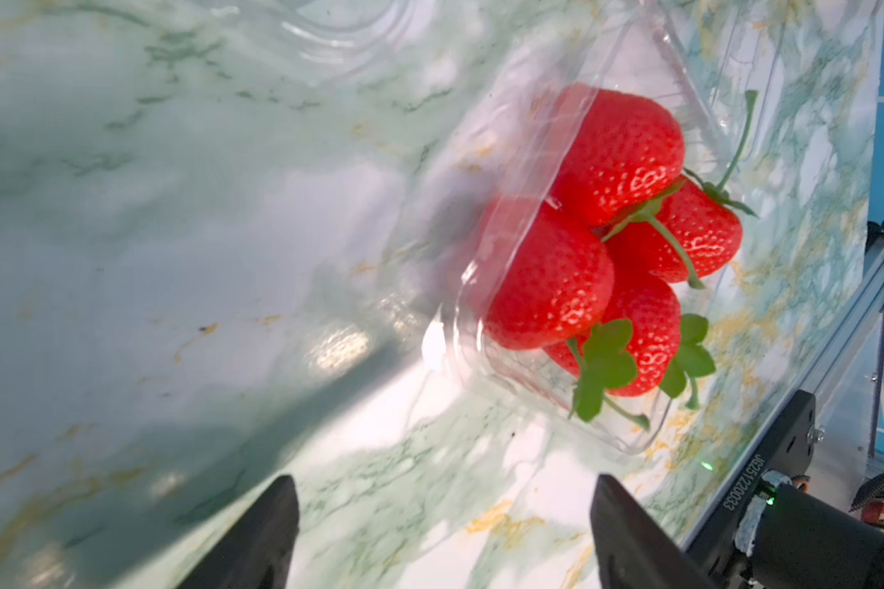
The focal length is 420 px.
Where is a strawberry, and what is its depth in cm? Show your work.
Location: (624, 156)
Edge pixels: (573, 140), (667, 186)
Size in the image = sqrt((667 - 573)**2 + (186 - 140)**2) = 105 px
Actual size ~ 2.9 cm
Depth = focal length * actual size / size in the image = 420 * 2.9 / 105 = 11.6 cm
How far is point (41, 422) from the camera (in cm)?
7.8
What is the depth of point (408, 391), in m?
0.12
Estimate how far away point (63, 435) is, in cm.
8.0
